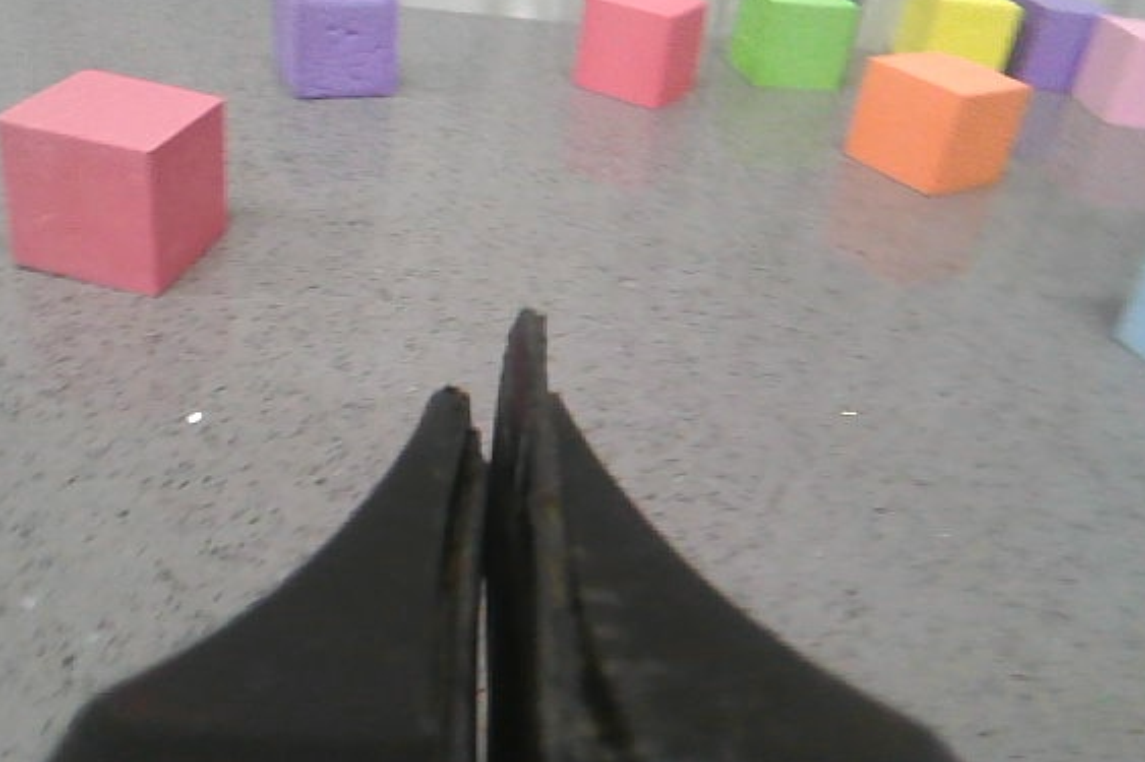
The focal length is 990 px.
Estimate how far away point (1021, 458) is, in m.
0.35
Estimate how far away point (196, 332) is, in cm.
36.0
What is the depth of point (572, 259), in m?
0.44
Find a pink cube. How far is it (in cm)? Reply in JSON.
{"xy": [112, 159], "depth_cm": 35.3}
